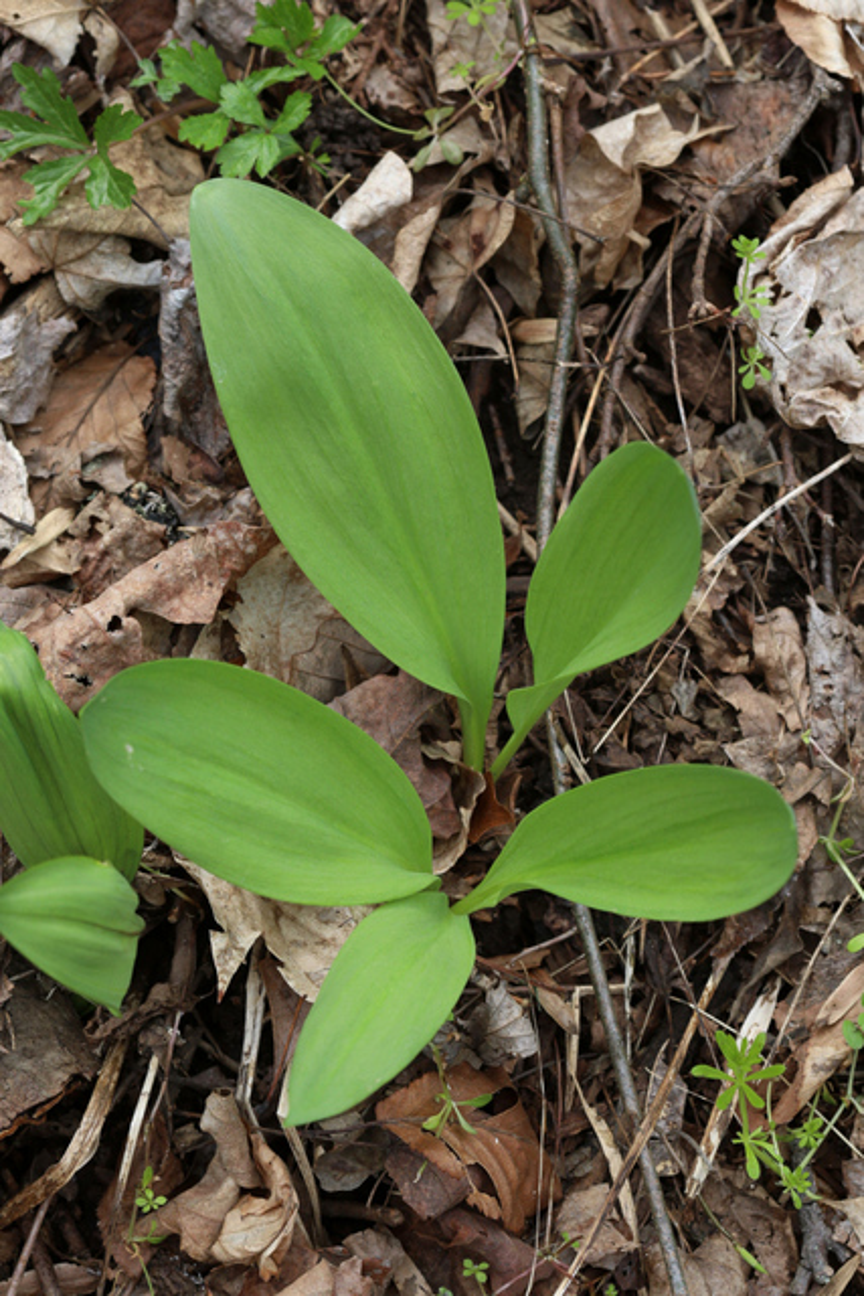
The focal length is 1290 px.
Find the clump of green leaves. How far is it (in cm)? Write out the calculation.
Location: (751, 1098)
Opposite edges: (719, 1031), (804, 1199)
Apparent size = sqrt((804 - 719)^2 + (1199 - 1031)^2) = 188 px
True size: about 5.6 cm
Distance from the camera = focal length * true size / apparent size = 1290 * 5.6 / 188 = 38.4 cm
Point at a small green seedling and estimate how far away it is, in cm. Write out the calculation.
Location: (751, 308)
Opposite edges: (745, 235), (753, 385)
Apparent size = sqrt((753 - 745)^2 + (385 - 235)^2) = 150 px
True size: about 5.2 cm
Distance from the camera = focal length * true size / apparent size = 1290 * 5.2 / 150 = 44.7 cm
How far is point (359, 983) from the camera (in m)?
0.333
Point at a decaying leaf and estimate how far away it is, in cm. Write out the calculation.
Location: (278, 932)
Opposite edges: (183, 865), (336, 952)
Apparent size = sqrt((336 - 183)^2 + (952 - 865)^2) = 176 px
True size: about 5.4 cm
Distance from the camera = focal length * true size / apparent size = 1290 * 5.4 / 176 = 39.6 cm
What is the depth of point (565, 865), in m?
0.353
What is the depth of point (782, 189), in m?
0.490
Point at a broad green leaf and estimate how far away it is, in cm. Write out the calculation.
Location: (353, 436)
Opposite edges: (231, 185), (482, 756)
Apparent size = sqrt((482 - 231)^2 + (756 - 185)^2) = 624 px
True size: about 17.6 cm
Distance from the camera = focal length * true size / apparent size = 1290 * 17.6 / 624 = 36.4 cm
